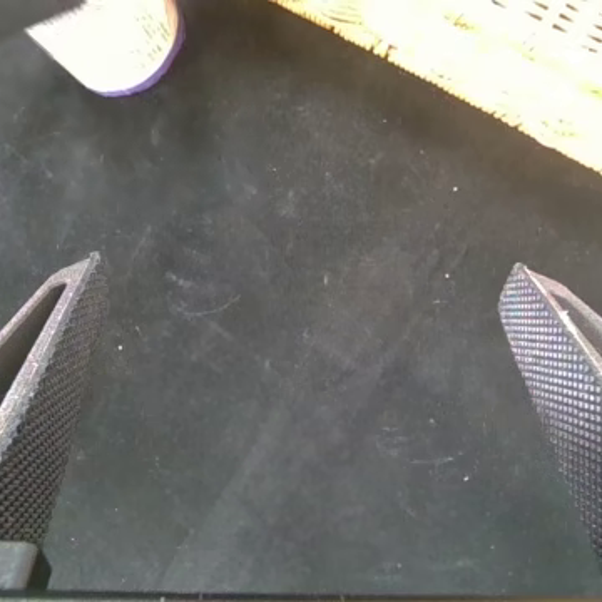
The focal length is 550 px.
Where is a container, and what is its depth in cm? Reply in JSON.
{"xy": [126, 42], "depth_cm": 24.1}
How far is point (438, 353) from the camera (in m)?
0.248
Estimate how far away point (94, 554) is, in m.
0.276
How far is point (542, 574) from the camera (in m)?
0.236
